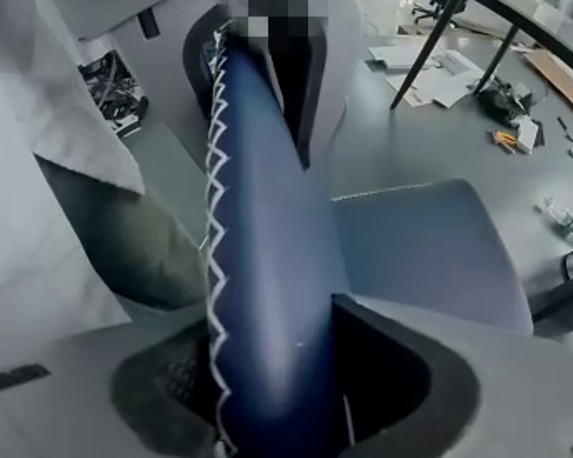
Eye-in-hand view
What's the depth of point (207, 109) in this frame? about 9.9 cm
From the camera, how far is point (150, 24)? about 6.6 cm
How far from the camera would you say point (362, 119) is? about 117.2 cm
Point (308, 70): how much farther than point (244, 303)? about 2.7 cm
checking depth order, point (370, 2) or point (194, 337) nearer the camera? point (194, 337)
